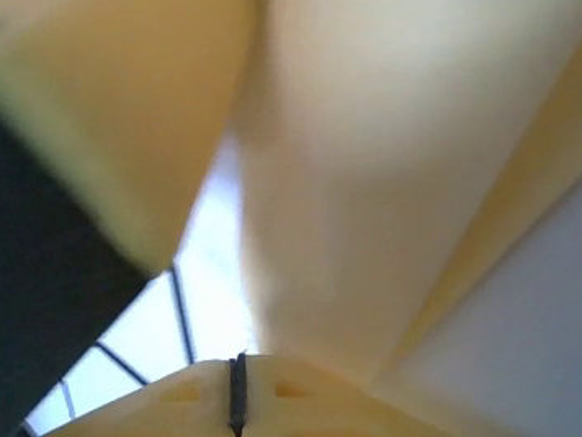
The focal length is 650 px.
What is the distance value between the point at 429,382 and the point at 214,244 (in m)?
0.044

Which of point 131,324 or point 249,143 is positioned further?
point 131,324

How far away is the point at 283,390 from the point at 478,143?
0.127 ft

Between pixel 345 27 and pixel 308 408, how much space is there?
0.044m

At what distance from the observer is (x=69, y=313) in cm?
6.9

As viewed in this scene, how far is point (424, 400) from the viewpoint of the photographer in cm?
8.6

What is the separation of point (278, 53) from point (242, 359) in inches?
1.62

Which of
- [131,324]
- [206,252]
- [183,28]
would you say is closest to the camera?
[183,28]

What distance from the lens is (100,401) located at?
20.2cm

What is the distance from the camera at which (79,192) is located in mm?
59

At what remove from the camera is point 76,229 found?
0.203 ft

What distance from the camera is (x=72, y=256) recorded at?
64mm

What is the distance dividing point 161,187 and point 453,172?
31 mm

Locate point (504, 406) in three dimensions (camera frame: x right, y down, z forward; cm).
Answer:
(2.3, 2.1, 7.6)

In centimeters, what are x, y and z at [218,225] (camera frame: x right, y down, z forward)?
(-1.2, 0.1, 11.0)

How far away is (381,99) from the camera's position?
0.073 meters

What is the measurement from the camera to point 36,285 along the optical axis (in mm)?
64

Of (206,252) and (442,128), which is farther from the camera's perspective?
(206,252)

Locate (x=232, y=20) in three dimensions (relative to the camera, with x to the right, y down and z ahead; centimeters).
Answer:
(-0.7, -2.3, 7.4)

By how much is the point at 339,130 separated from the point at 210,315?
0.056 m

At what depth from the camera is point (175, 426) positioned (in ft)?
0.238

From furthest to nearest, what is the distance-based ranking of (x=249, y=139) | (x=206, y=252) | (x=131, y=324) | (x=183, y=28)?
1. (x=131, y=324)
2. (x=206, y=252)
3. (x=249, y=139)
4. (x=183, y=28)
